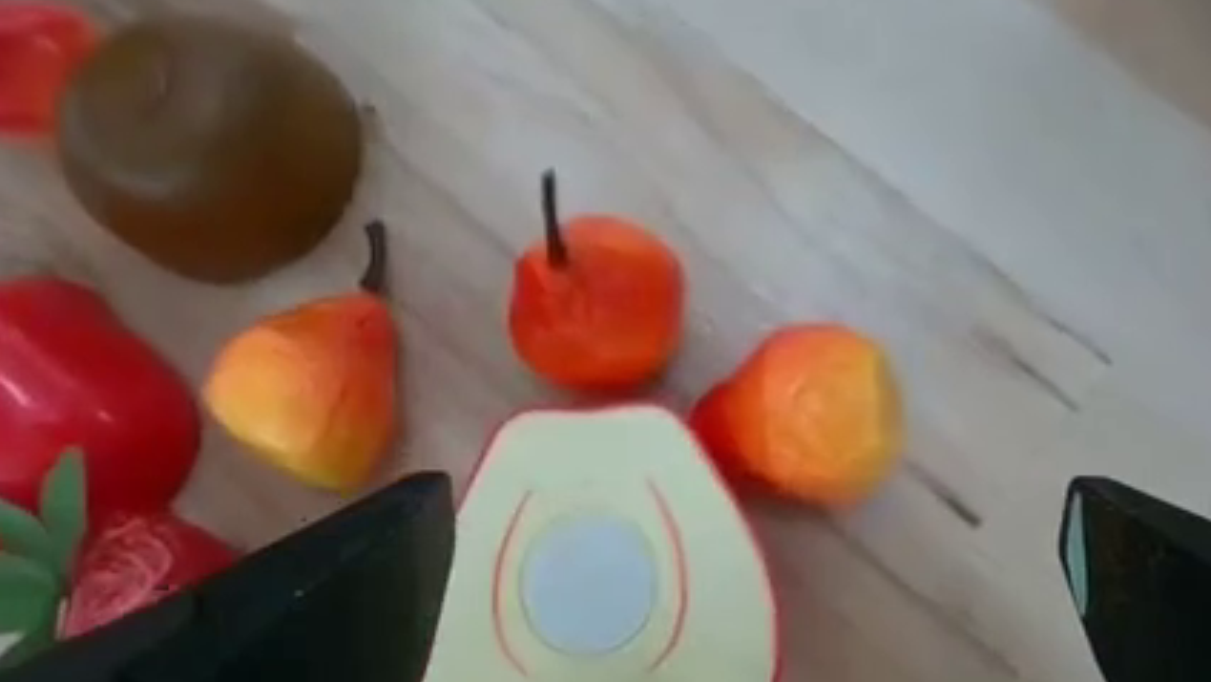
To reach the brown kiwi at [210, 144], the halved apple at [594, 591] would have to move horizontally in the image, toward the left.
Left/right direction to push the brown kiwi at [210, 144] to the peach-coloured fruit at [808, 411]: right.
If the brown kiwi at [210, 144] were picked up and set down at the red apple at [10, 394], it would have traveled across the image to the left.
